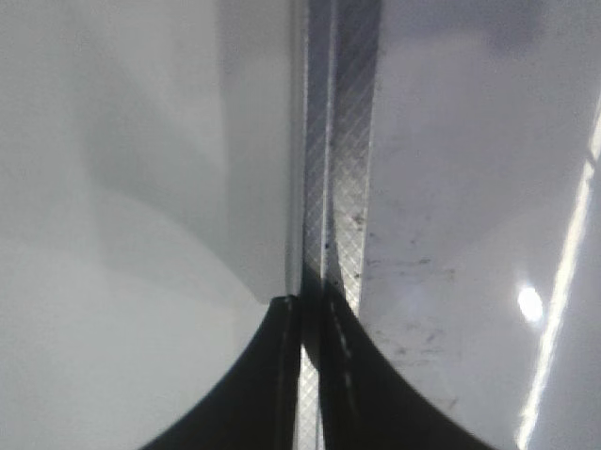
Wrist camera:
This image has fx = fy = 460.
Along the viewing direction, how far away is the frame strip at (340, 140)? Answer in a sentence.

In camera coordinates, the frame strip at (340, 140) has a depth of 0.108 m.

Give me the depth of the surface at (433, 374). Answer in a sentence.

Measured from the camera, the surface at (433, 374) is 0.141 m away.

how far between the surface at (525, 79) and the frame strip at (340, 140)
Answer in a sentence.

The distance of the surface at (525, 79) from the frame strip at (340, 140) is about 0.046 m.

What's the camera depth reading for the surface at (166, 196)? Answer in a sentence.

The camera depth at the surface at (166, 196) is 0.110 m.

What's the depth to the surface at (29, 254)? Answer in a sentence.

The z-distance from the camera to the surface at (29, 254) is 0.111 m.

What's the z-distance of the surface at (525, 79) from the camera? Answer in a sentence.

The range from the camera to the surface at (525, 79) is 0.108 m.

what is distance of the surface at (409, 247) to the camera
Answer in a sentence.

The distance from the camera to the surface at (409, 247) comes out to 0.122 m.

